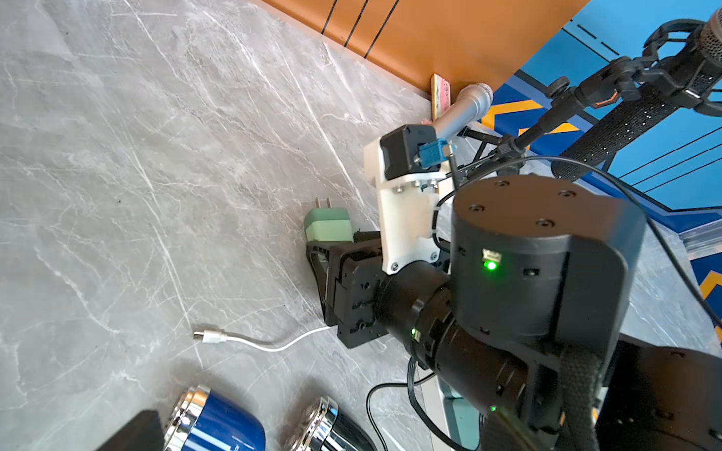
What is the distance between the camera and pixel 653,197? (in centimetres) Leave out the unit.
72.7
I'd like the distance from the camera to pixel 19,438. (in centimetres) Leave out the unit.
18.1
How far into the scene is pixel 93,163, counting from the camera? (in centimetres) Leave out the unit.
26.2
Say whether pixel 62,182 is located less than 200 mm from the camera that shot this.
No.
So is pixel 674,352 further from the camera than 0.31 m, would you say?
No.
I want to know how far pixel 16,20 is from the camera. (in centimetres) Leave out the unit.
27.7
